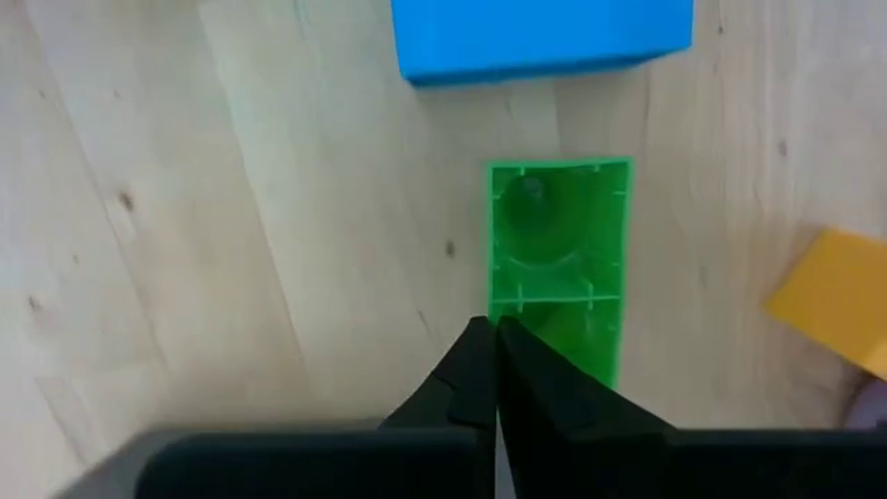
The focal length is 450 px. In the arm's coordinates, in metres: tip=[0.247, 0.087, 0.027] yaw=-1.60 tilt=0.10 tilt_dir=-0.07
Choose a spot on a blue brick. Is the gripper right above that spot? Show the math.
Blue brick: pixel (541, 35)
Going straight down, the gripper lands at: (478, 287)
Gap right in the image ≈ 0.010 m
Gap up in the image ≈ 0.066 m
Image right, in the arm's axes = (cos(yaw), sin(yaw)) = (cos(-1.60), sin(-1.60)) = (-0.029, -1.000)
Image up, in the arm's axes = (-sin(yaw), cos(yaw)) = (1.000, -0.029)
Move = gap right × image right + gap up × image up = 0.010 × (-0.029, -1.000) + 0.066 × (1.000, -0.029) = (0.066, -0.012) m
Target = tip + move = (0.247, 0.087) + (0.066, -0.012) = (0.313, 0.075) m
Length of the move = √(0.066² + (-0.012)²) = 0.067 m
Lined up (within 0.02 m)? 0.067 ≥ 0.02, so no
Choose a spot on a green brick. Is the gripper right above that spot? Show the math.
Green brick: pixel (561, 250)
Going straight down, the gripper lands at: (478, 287)
Gap right in the image ≈ 0.019 m
Gap up in the image ≈ 0.018 m
Image right, in the arm's axes = (cos(yaw), sin(yaw)) = (cos(-1.60), sin(-1.60)) = (-0.029, -1.000)
Image up, in the arm's axes = (-sin(yaw), cos(yaw)) = (1.000, -0.029)
Move = gap right × image right + gap up × image up = 0.019 × (-0.029, -1.000) + 0.018 × (1.000, -0.029) = (0.017, -0.020) m
Target = tip + move = (0.247, 0.087) + (0.017, -0.020) = (0.264, 0.067) m
Length of the move = √(0.017² + (-0.020)²) = 0.026 m
Lined up (within 0.02 m)? 0.026 ≥ 0.02, so no
